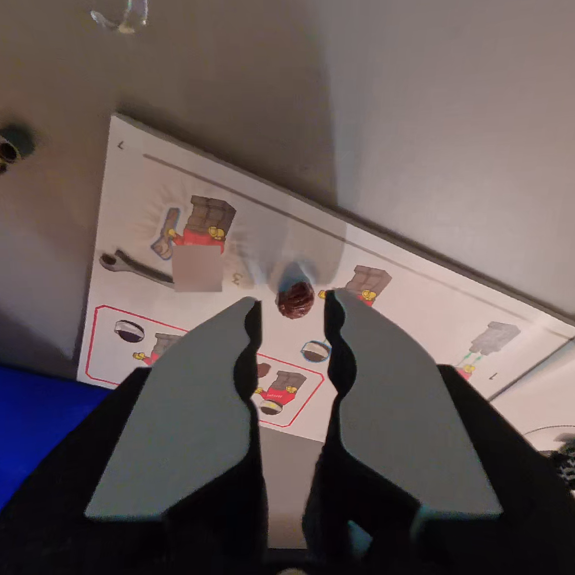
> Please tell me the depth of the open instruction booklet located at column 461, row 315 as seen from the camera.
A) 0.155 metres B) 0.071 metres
A
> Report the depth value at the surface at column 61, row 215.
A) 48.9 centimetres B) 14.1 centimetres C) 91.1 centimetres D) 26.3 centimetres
B
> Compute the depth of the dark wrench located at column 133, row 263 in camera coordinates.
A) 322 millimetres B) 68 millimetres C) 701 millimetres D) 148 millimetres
D
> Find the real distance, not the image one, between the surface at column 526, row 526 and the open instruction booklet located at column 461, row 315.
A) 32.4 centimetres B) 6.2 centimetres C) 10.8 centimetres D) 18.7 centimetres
C
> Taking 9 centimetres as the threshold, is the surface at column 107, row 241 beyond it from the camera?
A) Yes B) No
A
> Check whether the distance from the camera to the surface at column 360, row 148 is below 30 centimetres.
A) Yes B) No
A
